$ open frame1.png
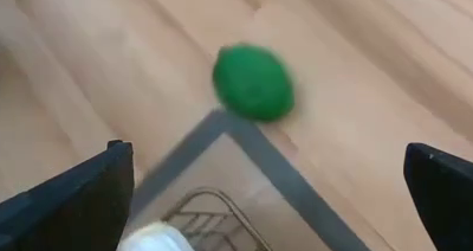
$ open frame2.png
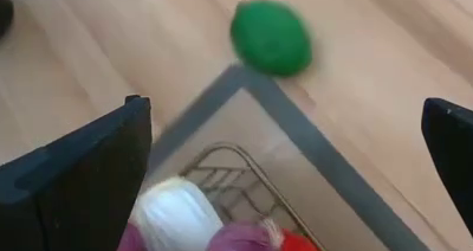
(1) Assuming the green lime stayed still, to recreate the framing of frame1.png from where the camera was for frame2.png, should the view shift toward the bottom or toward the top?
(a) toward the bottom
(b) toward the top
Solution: b
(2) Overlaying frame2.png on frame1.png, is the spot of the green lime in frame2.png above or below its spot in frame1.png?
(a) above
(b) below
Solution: a
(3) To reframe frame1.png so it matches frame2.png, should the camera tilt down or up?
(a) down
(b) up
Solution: a
